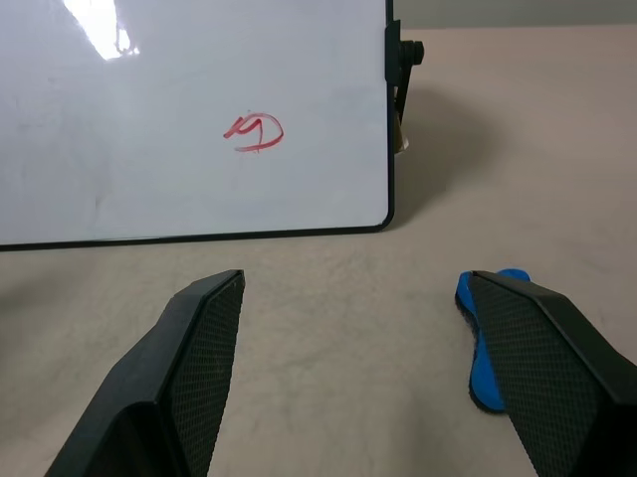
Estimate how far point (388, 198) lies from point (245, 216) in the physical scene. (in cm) 9.5
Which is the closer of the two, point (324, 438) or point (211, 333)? point (211, 333)
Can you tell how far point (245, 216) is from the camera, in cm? 26.1
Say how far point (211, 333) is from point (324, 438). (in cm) 11.1
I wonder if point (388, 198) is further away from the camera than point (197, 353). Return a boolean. true
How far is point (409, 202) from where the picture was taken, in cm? 27.5
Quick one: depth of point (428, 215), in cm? 26.3
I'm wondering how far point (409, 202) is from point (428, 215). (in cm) 1.8
